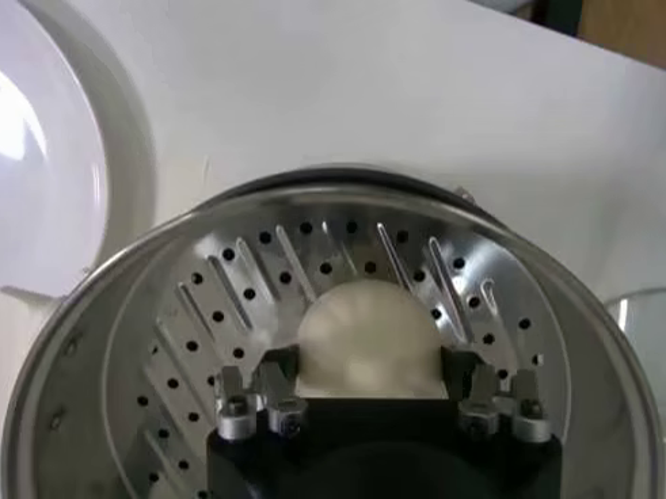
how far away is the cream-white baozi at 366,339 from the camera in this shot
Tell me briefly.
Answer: 8.9 inches from the camera.
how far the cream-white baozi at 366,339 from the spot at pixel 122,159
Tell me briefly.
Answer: I'd say 10.8 inches.
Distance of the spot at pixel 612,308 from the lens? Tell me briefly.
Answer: That's 15.7 inches.
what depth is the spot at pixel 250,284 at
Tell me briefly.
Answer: The camera is 10.0 inches from the spot at pixel 250,284.
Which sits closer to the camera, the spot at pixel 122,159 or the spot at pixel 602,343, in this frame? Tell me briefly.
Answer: Going with the spot at pixel 602,343.
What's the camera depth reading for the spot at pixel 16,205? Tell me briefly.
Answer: It's roughly 15.2 inches from the lens.
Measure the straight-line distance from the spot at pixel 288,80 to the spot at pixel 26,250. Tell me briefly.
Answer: 10.5 inches or so.
